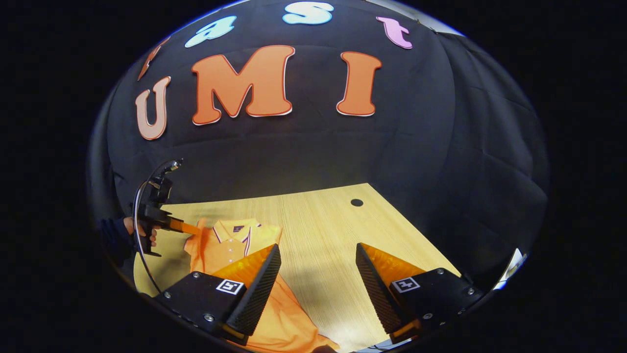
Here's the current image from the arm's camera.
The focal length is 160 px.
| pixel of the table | x=318, y=215 |
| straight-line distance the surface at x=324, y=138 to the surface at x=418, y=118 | 431 mm. |
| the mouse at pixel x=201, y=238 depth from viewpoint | Mouse not visible. |
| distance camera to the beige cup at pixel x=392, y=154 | No beige cup visible. |
